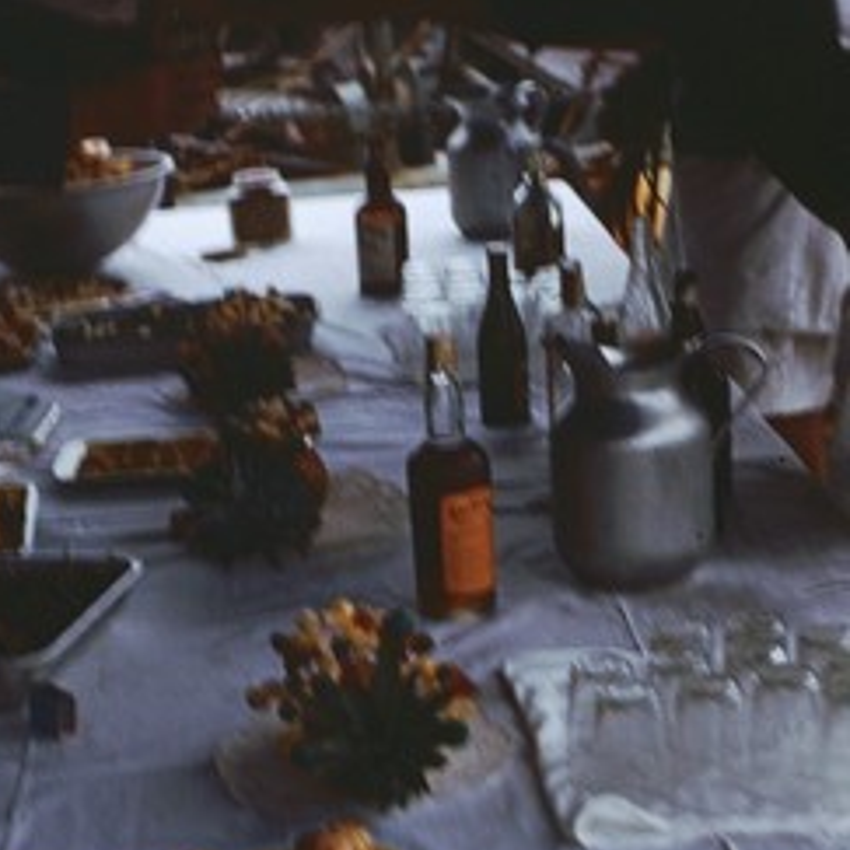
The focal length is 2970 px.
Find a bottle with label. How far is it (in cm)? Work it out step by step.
Position in the image: (449, 501)
Endpoints: (438, 337), (456, 613)
Size in pixels = √((456 − 438)² + (613 − 337)²) = 277 px
Actual size ≈ 27.6 cm
Depth = focal length × actual size / size in pixels = 2970 × 27.6 / 277 = 295.9 cm
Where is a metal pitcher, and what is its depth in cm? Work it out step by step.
Position in the image: (638, 463)
Endpoints: (617, 585), (659, 344)
Size in pixels = √((659 − 617)² + (585 − 344)²) = 245 px
Actual size ≈ 24.5 cm
Depth = focal length × actual size / size in pixels = 2970 × 24.5 / 245 = 297.0 cm
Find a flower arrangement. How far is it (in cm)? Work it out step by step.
Position in the image: (365, 701)
Endpoints: (278, 634), (442, 764)
Size in pixels = √((442 − 278)² + (764 − 634)²) = 209 px
Actual size ≈ 18.4 cm
Depth = focal length × actual size / size in pixels = 2970 × 18.4 / 209 = 261.5 cm
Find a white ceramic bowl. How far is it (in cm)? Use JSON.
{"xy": [57, 215], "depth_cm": 454.7}
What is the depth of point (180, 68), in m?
4.417
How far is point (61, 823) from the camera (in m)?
2.630
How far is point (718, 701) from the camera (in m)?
2.545
